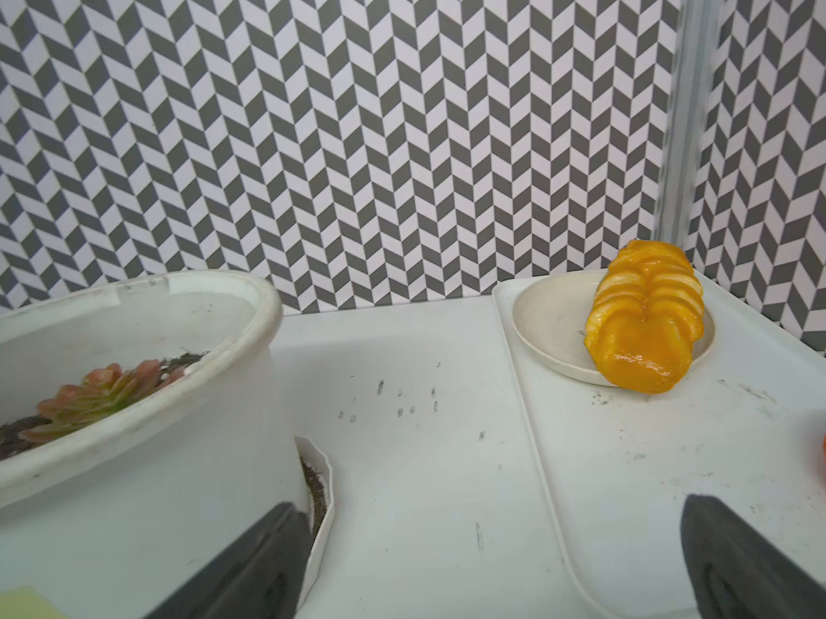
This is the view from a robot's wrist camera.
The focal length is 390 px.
Q: Along the gripper frame's vertical axis, how far is the white pot located at (80, 528) from where the gripper points in centimeters? Positive means down.
A: 4.2
Q: Tell me the along-axis distance from the gripper's tips to the reddish-green succulent. [centimeters]
A: 9.0
Q: Relative to the hand, does the plate located at (554, 305) fall on the left or right?
A: right
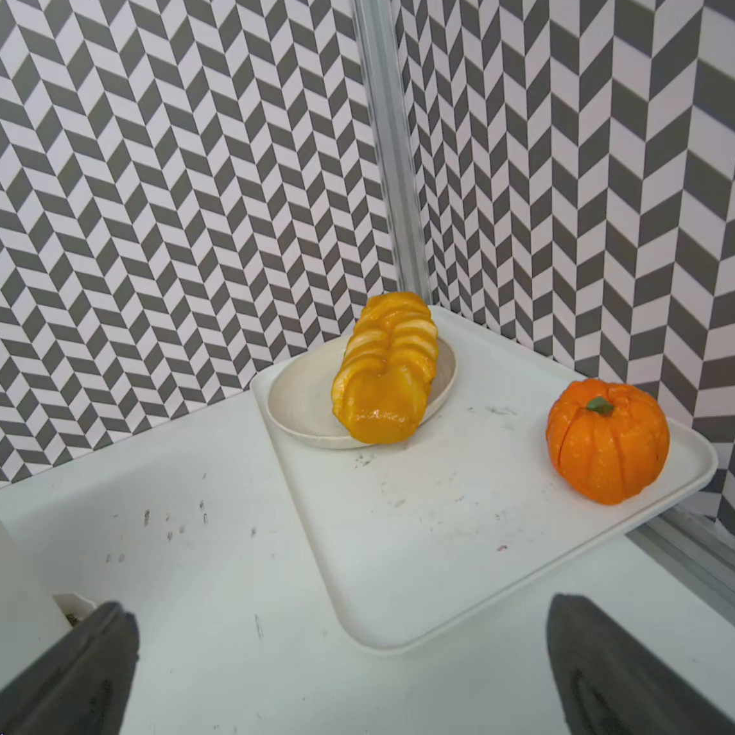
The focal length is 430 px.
Q: Tell me the along-axis distance from the gripper's tips to the plate located at (299, 399). [centimeters]
A: 36.3
Q: Relative to the hand, does the pumpkin located at (607, 428) fall on the left or right?
A: right
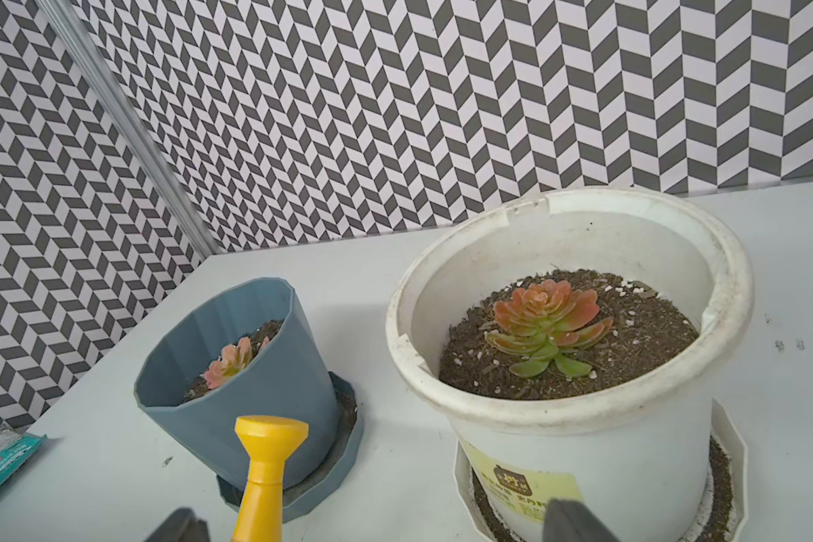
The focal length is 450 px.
Q: Tell me the along-axis distance from the gripper's tips to the red-green succulent located at (543, 315). [centimeters]
A: 15.0
Q: Relative to the hand, does the white pot located at (611, 448) fall on the left or right?
A: right
